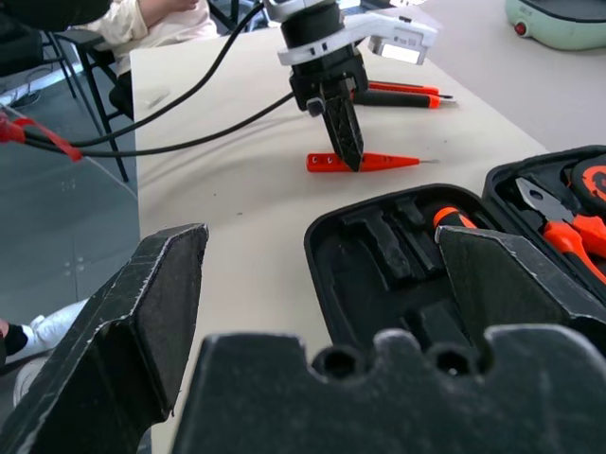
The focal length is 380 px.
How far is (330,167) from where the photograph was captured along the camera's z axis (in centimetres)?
35.2

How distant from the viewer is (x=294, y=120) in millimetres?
429

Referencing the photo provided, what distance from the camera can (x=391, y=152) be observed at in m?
0.38

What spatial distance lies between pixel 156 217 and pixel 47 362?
0.29 m

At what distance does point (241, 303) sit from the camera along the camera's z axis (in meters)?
0.26

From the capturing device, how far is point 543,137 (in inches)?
15.23

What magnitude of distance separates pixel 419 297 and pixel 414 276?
0.01 metres

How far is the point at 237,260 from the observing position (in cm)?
29.2

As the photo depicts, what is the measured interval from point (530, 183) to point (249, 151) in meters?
0.26

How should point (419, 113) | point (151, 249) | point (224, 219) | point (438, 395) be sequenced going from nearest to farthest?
point (438, 395), point (151, 249), point (224, 219), point (419, 113)

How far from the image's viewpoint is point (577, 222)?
0.26 m

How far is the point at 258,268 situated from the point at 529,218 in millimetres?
199

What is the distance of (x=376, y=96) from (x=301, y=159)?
0.13 meters

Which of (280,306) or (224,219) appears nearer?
(280,306)

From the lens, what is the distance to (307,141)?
39.7 cm

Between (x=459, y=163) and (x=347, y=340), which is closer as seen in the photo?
(x=347, y=340)

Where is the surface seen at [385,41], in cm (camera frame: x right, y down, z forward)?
(7.0, -14.7, 29.8)

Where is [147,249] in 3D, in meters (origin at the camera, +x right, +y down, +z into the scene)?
(-0.029, 0.005, 0.073)

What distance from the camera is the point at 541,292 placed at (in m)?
0.06

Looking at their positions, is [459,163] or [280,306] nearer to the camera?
[280,306]

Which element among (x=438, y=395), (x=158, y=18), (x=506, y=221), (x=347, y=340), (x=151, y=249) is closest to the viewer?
(x=438, y=395)

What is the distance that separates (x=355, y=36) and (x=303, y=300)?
0.20 meters

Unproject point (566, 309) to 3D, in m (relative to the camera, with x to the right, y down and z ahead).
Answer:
(0.042, 0.013, 0.058)
